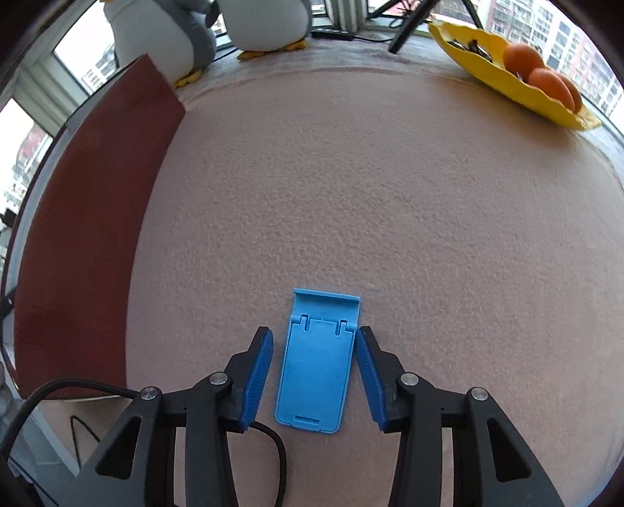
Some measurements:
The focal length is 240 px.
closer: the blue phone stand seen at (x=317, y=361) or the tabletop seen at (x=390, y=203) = blue phone stand
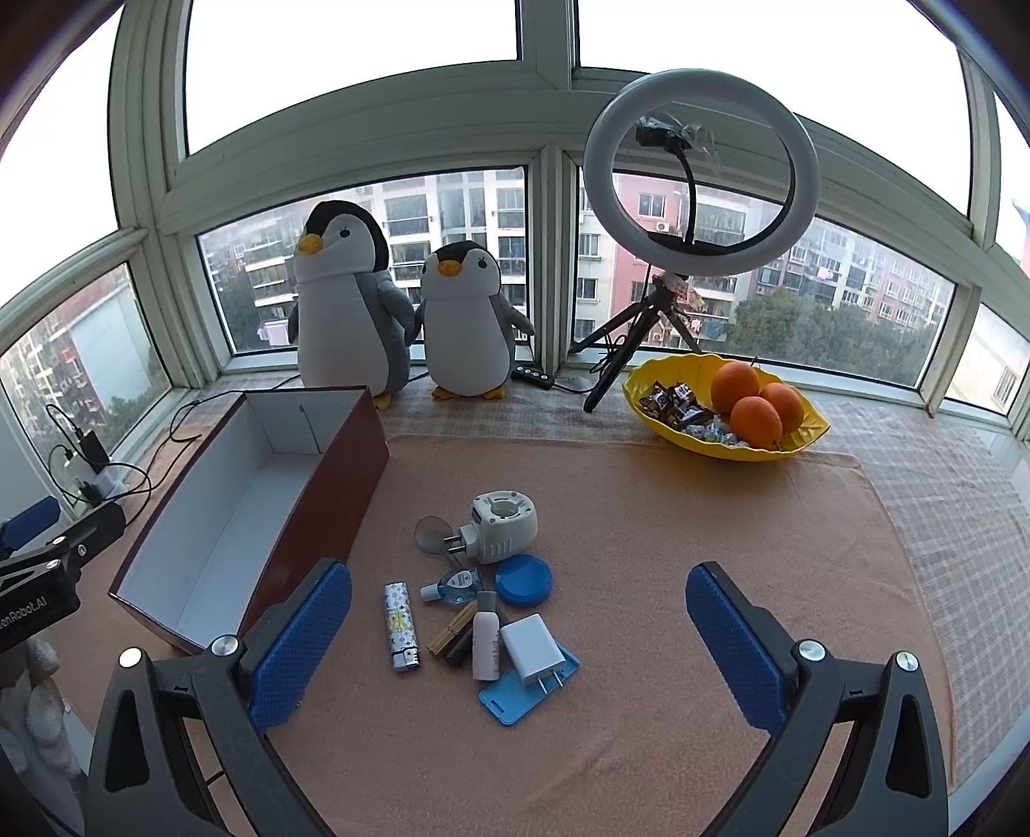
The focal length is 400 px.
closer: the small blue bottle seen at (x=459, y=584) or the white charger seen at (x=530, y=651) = white charger
